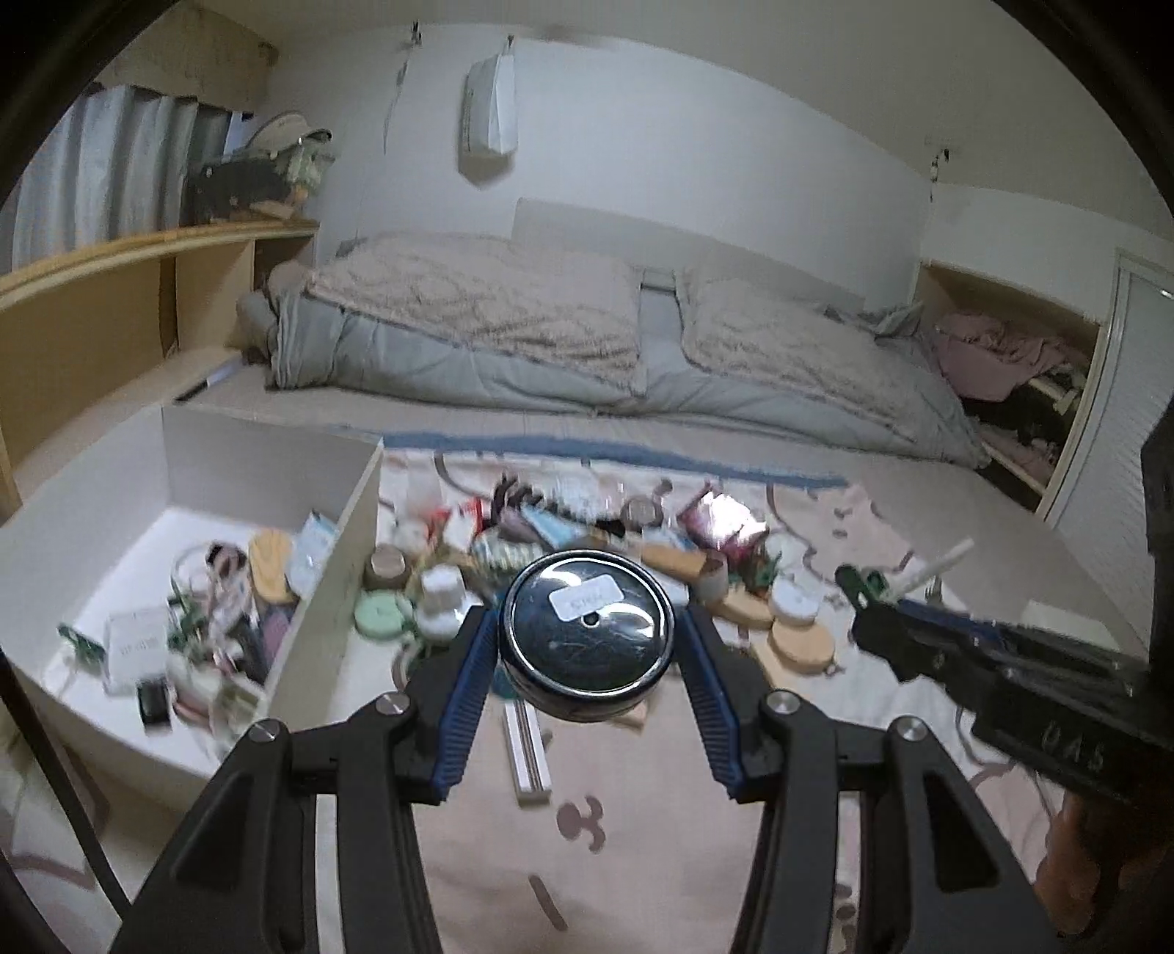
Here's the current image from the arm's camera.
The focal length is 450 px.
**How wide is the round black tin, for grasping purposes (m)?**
0.045 metres.

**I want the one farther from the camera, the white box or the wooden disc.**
The wooden disc.

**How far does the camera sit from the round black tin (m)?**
0.112 metres.

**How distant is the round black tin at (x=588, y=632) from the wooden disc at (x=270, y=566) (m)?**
0.324 metres.

